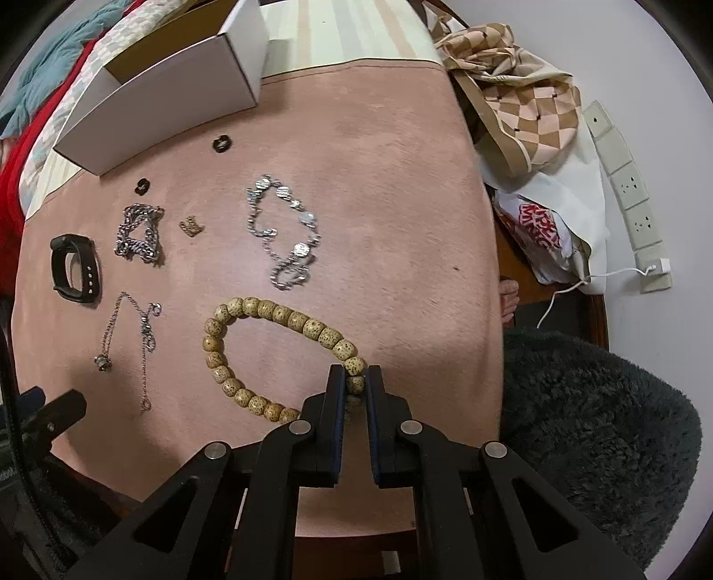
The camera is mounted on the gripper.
So how far is point (379, 199) from the plastic bag at (542, 232)? Round it. Spell it out.
Forty-three centimetres.
How far is the checkered bag at (525, 98) from point (158, 266)? Round it. Spell it out.
Seventy-one centimetres.
Would the pink mat at (379, 188) be more than 6 centimetres from the camera in this shot? Yes or no?
Yes.
Report the depth difference of the plastic bag at (542, 232) with respect to point (234, 191). Round it. Spell it out.
Twenty-six centimetres.
The checkered bag at (525, 98) closer than point (539, 366)? Yes or no?
No.
how far away is point (158, 266) from the camera in this shot
Round it. Spell it out.
Fourteen centimetres.
